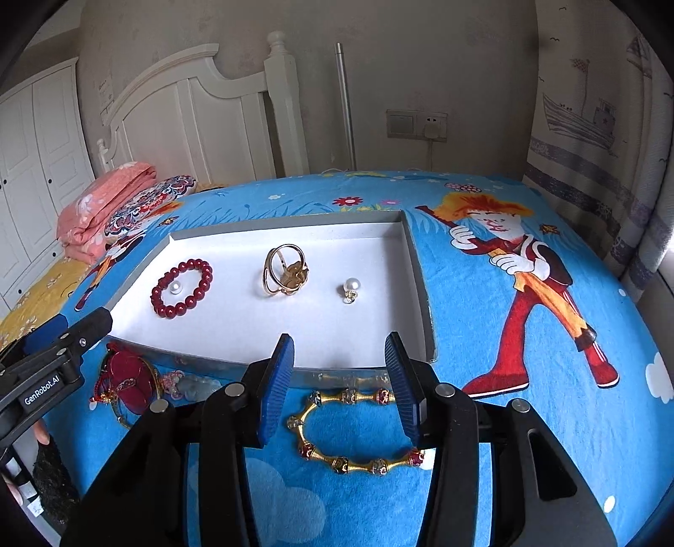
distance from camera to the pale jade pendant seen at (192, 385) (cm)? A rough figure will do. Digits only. 14
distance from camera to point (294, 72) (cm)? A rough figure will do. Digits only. 60
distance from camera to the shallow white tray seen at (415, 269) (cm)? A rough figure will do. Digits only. 19
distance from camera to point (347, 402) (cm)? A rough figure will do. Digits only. 14
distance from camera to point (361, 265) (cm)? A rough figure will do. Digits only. 23
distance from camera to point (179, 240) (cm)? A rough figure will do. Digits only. 29
